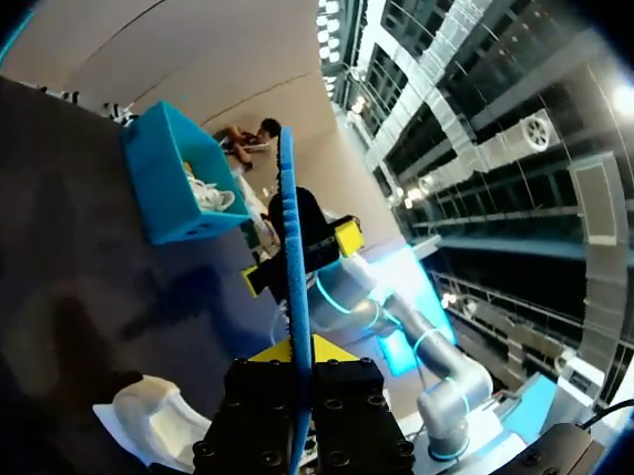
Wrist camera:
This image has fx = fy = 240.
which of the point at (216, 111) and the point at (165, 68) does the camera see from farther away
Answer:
the point at (216, 111)
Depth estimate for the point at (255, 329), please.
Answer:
71 centimeters
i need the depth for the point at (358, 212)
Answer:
246 centimeters
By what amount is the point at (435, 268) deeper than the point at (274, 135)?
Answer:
454 centimeters
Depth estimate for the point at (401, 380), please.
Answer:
206 centimeters
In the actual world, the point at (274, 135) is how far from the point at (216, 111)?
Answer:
67 centimeters
